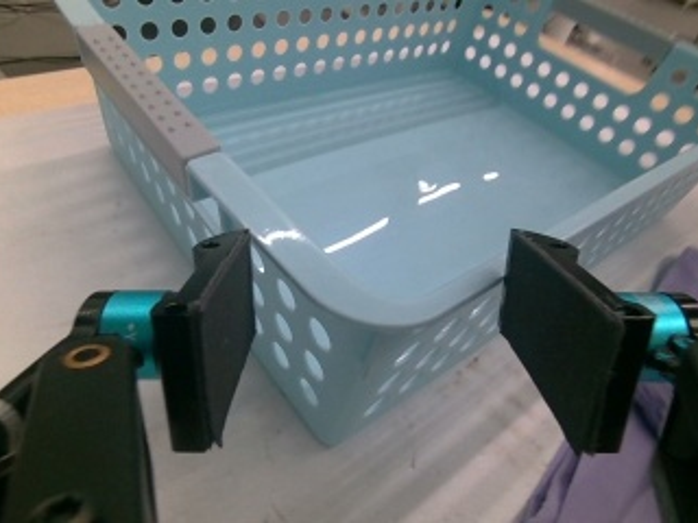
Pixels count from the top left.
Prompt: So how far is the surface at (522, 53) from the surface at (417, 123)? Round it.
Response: ~4 in

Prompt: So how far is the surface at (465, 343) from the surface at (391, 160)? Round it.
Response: ~6 in

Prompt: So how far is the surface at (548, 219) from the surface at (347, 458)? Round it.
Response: ~7 in

